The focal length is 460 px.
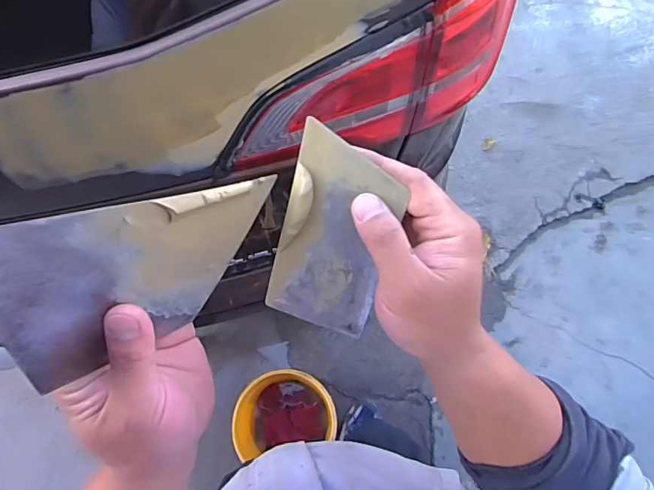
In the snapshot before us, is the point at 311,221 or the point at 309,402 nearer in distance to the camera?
the point at 311,221

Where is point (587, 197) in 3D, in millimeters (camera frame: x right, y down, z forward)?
(935, -171, 1617)

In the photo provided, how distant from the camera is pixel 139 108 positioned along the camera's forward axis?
1.409 ft

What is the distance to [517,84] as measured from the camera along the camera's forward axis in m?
1.82

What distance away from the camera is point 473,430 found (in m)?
0.32

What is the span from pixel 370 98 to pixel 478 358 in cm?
35.0

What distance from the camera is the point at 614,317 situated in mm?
1469

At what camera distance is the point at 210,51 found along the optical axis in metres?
0.42

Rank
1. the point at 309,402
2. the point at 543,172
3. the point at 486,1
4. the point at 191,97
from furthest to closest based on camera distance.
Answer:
the point at 543,172, the point at 309,402, the point at 486,1, the point at 191,97

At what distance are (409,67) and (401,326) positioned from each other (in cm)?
34.6

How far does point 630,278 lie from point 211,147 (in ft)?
4.97

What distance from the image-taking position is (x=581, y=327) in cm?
145.8

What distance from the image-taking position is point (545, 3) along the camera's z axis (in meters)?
1.85

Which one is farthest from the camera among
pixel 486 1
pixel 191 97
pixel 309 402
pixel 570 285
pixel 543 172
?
pixel 543 172

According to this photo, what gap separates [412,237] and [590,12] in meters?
2.10

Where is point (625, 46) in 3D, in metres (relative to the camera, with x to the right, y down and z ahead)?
(1.208, -0.805, 1.798)

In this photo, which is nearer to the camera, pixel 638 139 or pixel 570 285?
pixel 570 285

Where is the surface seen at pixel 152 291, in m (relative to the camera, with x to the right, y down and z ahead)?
(-0.099, 0.026, 0.264)

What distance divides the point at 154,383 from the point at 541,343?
144.0 cm

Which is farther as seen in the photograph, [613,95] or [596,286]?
[613,95]

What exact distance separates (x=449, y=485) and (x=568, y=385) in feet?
3.88

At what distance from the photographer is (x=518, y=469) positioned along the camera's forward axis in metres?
0.32

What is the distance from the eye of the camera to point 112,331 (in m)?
0.24
